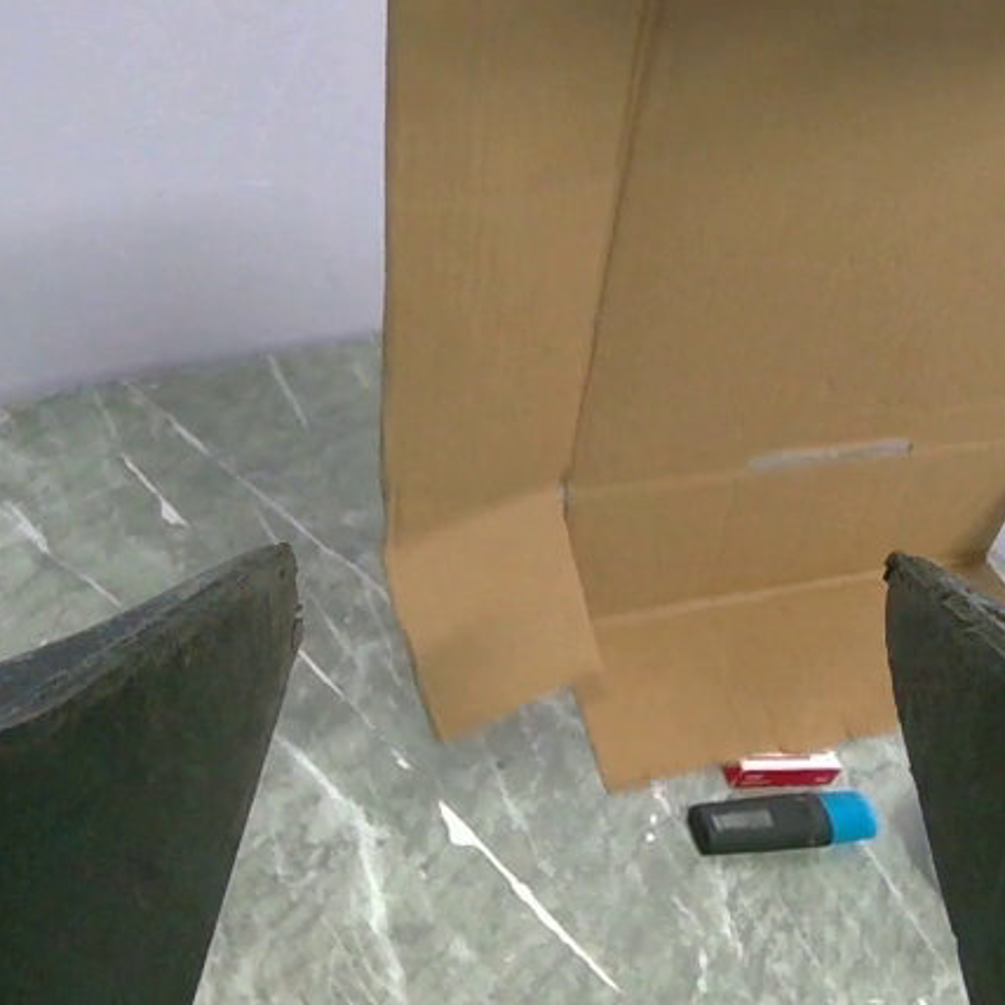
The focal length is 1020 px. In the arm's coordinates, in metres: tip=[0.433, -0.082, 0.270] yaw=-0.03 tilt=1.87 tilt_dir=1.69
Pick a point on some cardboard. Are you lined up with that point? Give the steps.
Cardboard: at (940, 170)
Spot straight below the gripper: below the image
Gap right in the image ≈ 0.069 m
Gap up in the image ≈ 0.141 m
Image right, in the arm's axes = (cos(yaw), sin(yaw)) = (cos(-0.03), sin(-0.03)) = (1.000, -0.030)
Image up, in the arm's axes = (-sin(yaw), cos(yaw)) = (0.030, 1.000)
Move = gap right × image right + gap up × image up = 0.069 × (1.000, -0.030) + 0.141 × (0.030, 1.000) = (0.073, 0.139) m
Goal = tip + move = (0.433, -0.082) + (0.073, 0.139) = (0.506, 0.057) m
Length of the move = √(0.073² + 0.139²) = 0.157 m
Lined up (within 0.02 m)? 0.157 ≥ 0.02, so no
